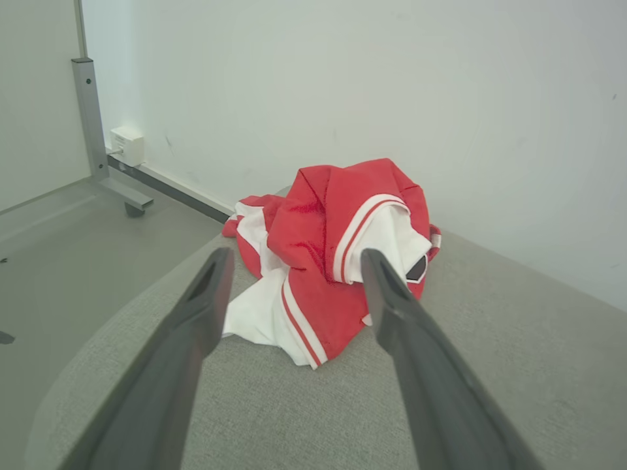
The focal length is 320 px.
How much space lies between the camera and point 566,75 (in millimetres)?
513

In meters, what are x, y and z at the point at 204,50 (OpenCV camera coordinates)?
(-0.237, -0.405, 0.682)

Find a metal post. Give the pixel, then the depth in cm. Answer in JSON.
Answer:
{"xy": [90, 117], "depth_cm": 70.7}

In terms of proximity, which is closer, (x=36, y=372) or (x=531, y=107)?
(x=36, y=372)

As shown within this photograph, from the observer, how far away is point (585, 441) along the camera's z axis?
26.1 cm

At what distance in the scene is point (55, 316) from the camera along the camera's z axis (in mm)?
547

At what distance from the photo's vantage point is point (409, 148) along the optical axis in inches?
25.01

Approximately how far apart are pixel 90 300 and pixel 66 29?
1.867ft

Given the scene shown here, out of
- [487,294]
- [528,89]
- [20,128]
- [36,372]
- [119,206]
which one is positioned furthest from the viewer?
[119,206]

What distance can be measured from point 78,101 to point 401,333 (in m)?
0.901

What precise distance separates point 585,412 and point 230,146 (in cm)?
75.5

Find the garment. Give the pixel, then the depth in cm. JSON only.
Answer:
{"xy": [325, 222], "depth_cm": 31.5}

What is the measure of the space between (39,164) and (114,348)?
67.0 centimetres

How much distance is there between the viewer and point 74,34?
0.634 m

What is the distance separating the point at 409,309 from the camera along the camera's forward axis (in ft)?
0.255

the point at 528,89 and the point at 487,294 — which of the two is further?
the point at 528,89

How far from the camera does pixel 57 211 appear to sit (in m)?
0.783

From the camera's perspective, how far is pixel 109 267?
67.1cm

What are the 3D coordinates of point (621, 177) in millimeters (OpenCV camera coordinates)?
(506, -94, 543)
